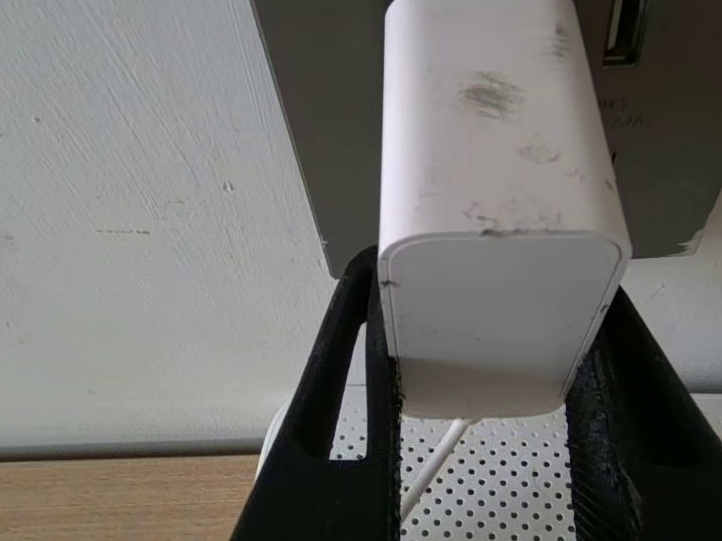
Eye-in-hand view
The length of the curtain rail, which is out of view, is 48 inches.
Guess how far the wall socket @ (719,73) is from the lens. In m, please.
about 0.105 m
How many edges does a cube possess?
A cube possesses twelve edges.
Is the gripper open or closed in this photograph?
The gripper is partly open, with its jaws on either side of a white plug adapter.
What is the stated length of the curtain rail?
The stated length of the curtain rail is 48 inches.
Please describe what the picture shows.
A black gripper has its jaws around a scuffed white plug adapter in front of a grey socket plate on a white wall, with a white perforated object and a wooden surface below.
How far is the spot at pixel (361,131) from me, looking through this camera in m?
about 0.118 m
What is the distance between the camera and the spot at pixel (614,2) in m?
about 0.097 m
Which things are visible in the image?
A white plug adapter, black gripper jaws, a grey socket plate, a white wall, a white cable, a white perforated object and a wooden surface are visible.
